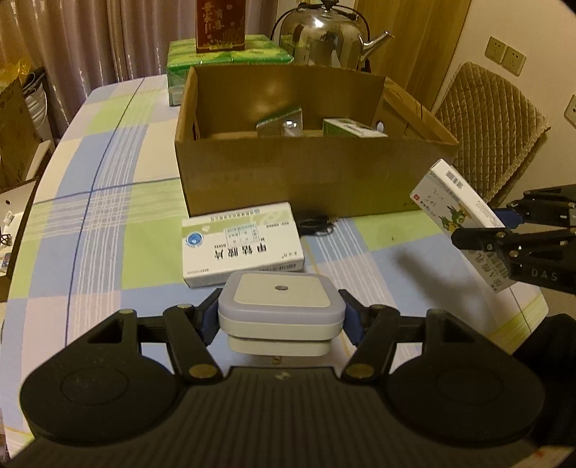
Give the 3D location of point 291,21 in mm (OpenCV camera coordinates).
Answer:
(19, -517, 506)

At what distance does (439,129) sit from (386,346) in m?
0.339

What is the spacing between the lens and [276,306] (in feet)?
0.357

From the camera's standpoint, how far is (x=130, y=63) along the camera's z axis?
1.016 meters

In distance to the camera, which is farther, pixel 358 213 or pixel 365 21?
pixel 365 21

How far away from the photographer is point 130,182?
0.336 meters

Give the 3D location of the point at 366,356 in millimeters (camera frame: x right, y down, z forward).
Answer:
(23, 35, 67)

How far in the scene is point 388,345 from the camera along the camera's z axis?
0.071 metres

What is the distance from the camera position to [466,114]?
0.735 meters

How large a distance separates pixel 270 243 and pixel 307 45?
20.70 inches

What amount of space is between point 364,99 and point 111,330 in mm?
482

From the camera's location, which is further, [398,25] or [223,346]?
[398,25]

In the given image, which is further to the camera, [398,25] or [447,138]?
[398,25]

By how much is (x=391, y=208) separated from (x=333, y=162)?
140 millimetres

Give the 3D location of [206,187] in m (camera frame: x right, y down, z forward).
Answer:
(-0.073, -0.043, 0.248)

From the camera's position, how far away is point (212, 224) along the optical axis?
269 millimetres

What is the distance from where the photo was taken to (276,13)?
41.84 inches

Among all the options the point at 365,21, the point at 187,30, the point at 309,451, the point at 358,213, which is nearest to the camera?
the point at 309,451

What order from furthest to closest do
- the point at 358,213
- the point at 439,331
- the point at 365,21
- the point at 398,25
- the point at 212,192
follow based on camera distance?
1. the point at 398,25
2. the point at 365,21
3. the point at 358,213
4. the point at 212,192
5. the point at 439,331

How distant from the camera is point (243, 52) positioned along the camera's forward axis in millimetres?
460

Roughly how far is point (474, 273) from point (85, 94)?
5.620ft

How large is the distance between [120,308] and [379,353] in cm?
25.6

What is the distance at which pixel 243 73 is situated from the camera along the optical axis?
0.344 metres
